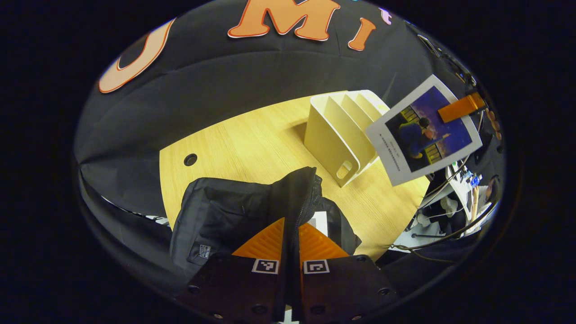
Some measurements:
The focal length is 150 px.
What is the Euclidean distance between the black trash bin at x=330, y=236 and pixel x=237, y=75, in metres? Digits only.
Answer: not in view
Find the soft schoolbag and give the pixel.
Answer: x=234, y=211
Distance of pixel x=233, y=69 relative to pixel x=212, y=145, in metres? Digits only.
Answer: 0.317
